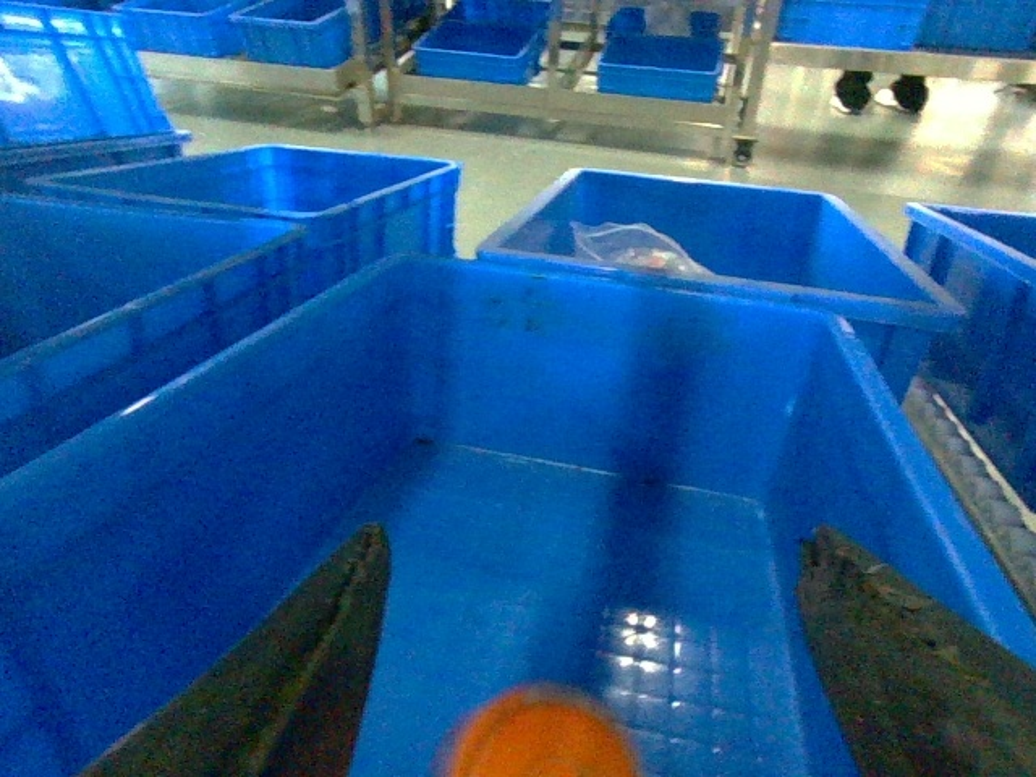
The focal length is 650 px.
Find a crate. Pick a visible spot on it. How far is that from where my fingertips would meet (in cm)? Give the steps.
Where the fingertips would meet: at (585, 551), depth ≈ 10.1 cm
Crate: at (585, 454), depth ≈ 52.1 cm
Ahead = object depth - fingertip depth = 52.1 - 10.1 = 42.0 cm
Right of the fingertips ≈ 3.7 cm
Down from the fingertips ≈ 1.7 cm
Total distance = √(ahead² + right² + down²) = √(42.0² + 3.7² + 1.7²) = 42.2 cm
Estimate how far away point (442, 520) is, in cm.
46.7
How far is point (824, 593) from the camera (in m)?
0.090
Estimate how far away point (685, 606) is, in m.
0.408
